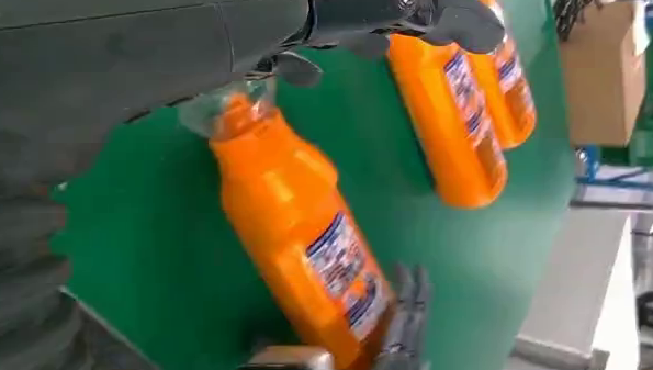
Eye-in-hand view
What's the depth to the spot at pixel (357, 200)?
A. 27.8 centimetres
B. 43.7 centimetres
B.
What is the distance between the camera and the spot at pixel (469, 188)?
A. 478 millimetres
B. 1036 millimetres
A.
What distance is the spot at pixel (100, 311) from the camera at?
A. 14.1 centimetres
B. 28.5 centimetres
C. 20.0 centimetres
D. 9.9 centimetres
B.
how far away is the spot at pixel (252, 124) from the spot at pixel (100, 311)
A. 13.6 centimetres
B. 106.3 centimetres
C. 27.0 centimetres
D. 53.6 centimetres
A.
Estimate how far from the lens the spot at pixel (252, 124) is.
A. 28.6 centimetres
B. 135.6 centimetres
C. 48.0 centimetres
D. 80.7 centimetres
A.
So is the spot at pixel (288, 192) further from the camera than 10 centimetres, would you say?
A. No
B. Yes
B.
